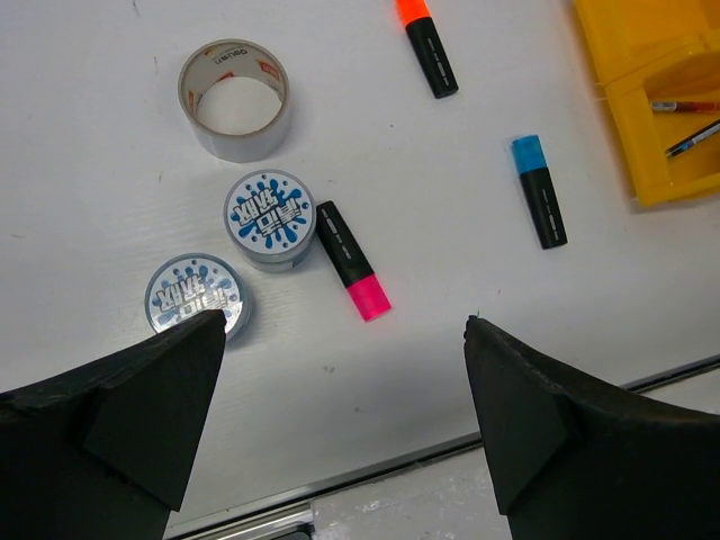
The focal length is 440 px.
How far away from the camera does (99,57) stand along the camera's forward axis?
0.372 metres

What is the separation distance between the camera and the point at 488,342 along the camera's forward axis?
120mm

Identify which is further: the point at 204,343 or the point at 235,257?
the point at 235,257

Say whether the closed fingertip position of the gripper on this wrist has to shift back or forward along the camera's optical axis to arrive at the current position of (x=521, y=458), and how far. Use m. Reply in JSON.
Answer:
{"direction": "back", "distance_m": 0.054}

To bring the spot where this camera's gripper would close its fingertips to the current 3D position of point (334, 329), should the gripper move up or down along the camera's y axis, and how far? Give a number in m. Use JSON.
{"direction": "down", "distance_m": 0.029}

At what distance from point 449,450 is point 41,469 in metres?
0.345

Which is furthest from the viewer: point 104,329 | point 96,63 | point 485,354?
point 96,63

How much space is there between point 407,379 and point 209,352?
25.7cm

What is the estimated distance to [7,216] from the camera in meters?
0.344

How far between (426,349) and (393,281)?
64 millimetres

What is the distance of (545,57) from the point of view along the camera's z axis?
0.434 metres

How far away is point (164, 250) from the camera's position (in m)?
0.357

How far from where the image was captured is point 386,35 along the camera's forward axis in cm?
41.4

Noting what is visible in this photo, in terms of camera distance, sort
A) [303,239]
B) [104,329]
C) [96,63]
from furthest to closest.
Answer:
[96,63], [104,329], [303,239]

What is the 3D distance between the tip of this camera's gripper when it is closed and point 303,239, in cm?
16.5

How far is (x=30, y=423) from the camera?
0.063 meters

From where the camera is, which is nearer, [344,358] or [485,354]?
[485,354]

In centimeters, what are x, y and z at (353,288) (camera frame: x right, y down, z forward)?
(-0.5, 1.2, 36.3)

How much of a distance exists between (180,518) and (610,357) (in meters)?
0.386

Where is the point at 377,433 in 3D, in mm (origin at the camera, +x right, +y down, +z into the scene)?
(14, 130, 360)

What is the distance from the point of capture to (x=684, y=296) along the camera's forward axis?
1.372 ft

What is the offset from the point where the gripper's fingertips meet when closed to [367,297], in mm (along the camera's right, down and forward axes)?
(12, 3, 212)

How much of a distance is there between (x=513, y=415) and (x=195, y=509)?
12.53 inches

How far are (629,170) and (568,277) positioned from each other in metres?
0.130

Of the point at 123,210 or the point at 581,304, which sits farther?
the point at 581,304

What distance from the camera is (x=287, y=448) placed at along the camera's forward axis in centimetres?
34.9

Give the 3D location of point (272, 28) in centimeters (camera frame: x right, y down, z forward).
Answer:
(-7.9, -22.3, 39.9)
